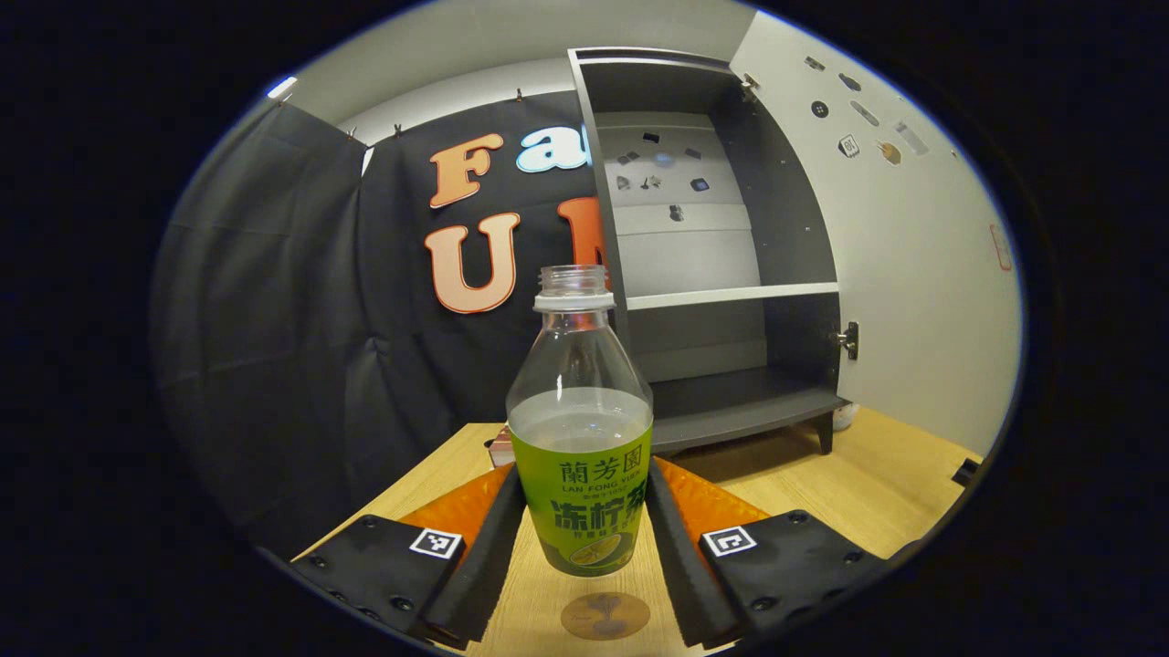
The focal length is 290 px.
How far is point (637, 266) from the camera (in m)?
0.598
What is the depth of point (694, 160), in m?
0.569
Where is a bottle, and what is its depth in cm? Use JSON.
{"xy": [578, 395], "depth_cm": 10.2}
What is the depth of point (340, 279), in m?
0.669
